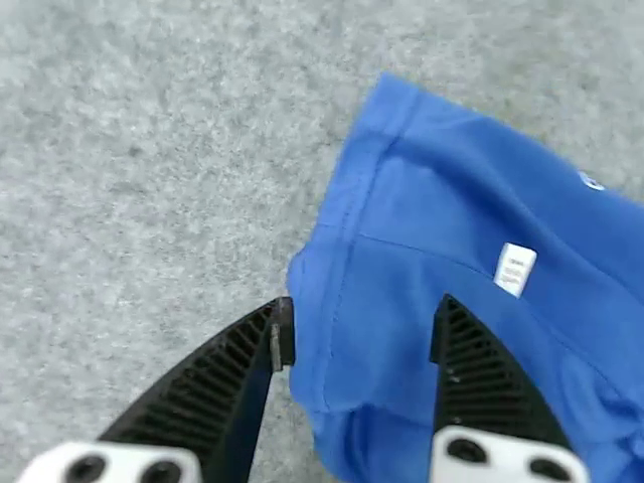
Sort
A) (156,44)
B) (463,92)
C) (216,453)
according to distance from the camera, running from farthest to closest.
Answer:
(463,92) > (156,44) > (216,453)

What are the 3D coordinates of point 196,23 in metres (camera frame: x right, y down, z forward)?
(-0.040, -0.076, 0.164)

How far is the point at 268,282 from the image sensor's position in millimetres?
184

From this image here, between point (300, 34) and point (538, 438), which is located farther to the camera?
point (300, 34)

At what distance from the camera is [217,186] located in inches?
6.87

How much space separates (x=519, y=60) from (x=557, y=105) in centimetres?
2.6

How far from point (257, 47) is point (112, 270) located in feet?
0.325

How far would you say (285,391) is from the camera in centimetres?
19.4

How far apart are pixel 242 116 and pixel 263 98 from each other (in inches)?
0.41

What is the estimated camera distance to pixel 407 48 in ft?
0.590

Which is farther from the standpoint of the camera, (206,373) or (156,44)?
(156,44)

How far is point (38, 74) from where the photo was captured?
0.516 ft

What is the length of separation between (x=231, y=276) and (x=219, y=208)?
27 mm

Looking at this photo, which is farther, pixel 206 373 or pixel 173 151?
pixel 173 151

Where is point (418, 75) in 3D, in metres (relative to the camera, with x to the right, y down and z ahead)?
(0.043, -0.064, 0.182)

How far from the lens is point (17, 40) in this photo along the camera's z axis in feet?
0.505

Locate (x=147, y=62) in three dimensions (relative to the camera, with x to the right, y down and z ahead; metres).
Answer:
(-0.058, -0.062, 0.163)

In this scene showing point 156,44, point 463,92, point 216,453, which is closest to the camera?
point 216,453

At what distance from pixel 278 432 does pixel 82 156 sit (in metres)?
0.135

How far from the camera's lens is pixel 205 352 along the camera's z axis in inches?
4.09

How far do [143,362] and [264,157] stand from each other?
0.307ft

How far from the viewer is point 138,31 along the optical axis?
0.161 m

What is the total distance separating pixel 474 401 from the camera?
0.288 feet
